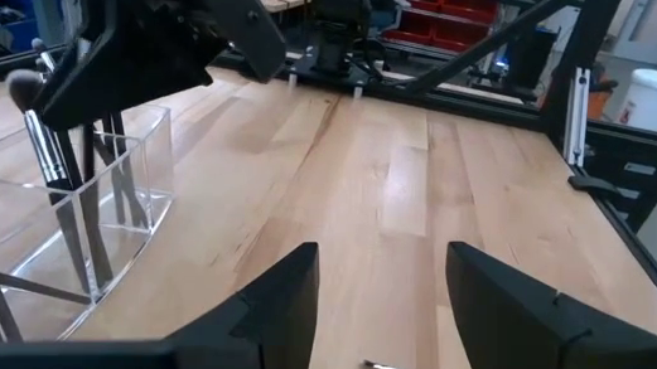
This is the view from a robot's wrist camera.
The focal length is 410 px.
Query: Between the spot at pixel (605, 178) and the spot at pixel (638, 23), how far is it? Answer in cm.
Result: I'd say 450.8 cm.
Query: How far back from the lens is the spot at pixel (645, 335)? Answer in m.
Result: It's 0.059 m away.
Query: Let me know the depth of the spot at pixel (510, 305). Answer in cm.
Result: Around 7.1 cm.
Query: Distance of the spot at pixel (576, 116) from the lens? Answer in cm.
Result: Estimated at 56.0 cm.
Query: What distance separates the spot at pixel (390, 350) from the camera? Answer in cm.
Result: About 24.4 cm from the camera.
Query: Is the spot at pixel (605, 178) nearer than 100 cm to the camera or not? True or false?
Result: True
